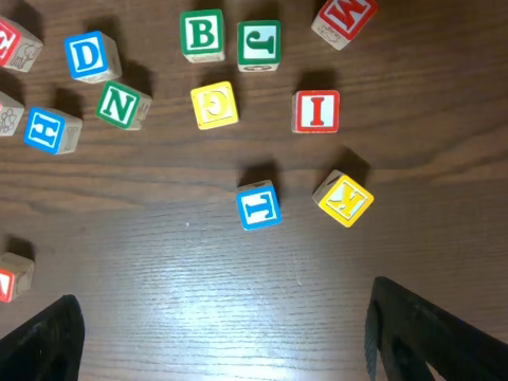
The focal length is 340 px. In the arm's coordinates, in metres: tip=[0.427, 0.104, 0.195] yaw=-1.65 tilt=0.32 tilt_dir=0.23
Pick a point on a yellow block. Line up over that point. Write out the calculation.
Yellow block: at (214, 105)
Going straight down, the gripper lands at: (238, 208)
Gap right in the picture ≈ -0.019 m
Gap up in the picture ≈ 0.077 m
Picture right, in the arm's axes = (cos(yaw), sin(yaw)) = (cos(-1.65), sin(-1.65)) = (-0.079, -0.997)
Picture up, in the arm's axes = (-sin(yaw), cos(yaw)) = (0.997, -0.079)
Move = gap right × picture right + gap up × picture up = -0.019 × (-0.079, -0.997) + 0.077 × (0.997, -0.079) = (0.078, 0.013) m
New position = tip + move = (0.427, 0.104) + (0.078, 0.013) = (0.505, 0.117) m
Distance to move = √(0.078² + 0.013²) = 0.079 m
Lined up before moving (within 0.02 m)? 0.079 ≥ 0.02, so no
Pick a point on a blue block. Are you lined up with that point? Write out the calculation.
Blue block: at (256, 200)
Going straight down, the gripper lands at: (238, 208)
Gap right in the picture ≈ 0.014 m
Gap up in the picture ≈ 0.006 m
Picture right, in the arm's axes = (cos(yaw), sin(yaw)) = (cos(-1.65), sin(-1.65)) = (-0.079, -0.997)
Picture up, in the arm's axes = (-sin(yaw), cos(yaw)) = (0.997, -0.079)
Move = gap right × picture right + gap up × picture up = 0.014 × (-0.079, -0.997) + 0.006 × (0.997, -0.079) = (0.005, -0.014) m
New position = tip + move = (0.427, 0.104) + (0.005, -0.014) = (0.432, 0.090) m
Distance to move = √(0.005² + (-0.014)²) = 0.015 m
Lined up (within 0.02 m)? 0.015 < 0.02, so yes
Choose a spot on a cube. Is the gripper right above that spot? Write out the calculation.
Cube: at (341, 197)
Going straight down, the gripper lands at: (238, 208)
Gap right in the picture ≈ 0.076 m
Gap up in the picture ≈ 0.010 m
Picture right, in the arm's axes = (cos(yaw), sin(yaw)) = (cos(-1.65), sin(-1.65)) = (-0.079, -0.997)
Picture up, in the arm's axes = (-sin(yaw), cos(yaw)) = (0.997, -0.079)
Move = gap right × picture right + gap up × picture up = 0.076 × (-0.079, -0.997) + 0.010 × (0.997, -0.079) = (0.004, -0.077) m
New position = tip + move = (0.427, 0.104) + (0.004, -0.077) = (0.431, 0.027) m
Distance to move = √(0.004² + (-0.077)²) = 0.077 m
Lined up (within 0.02 m)? 0.077 ≥ 0.02, so no
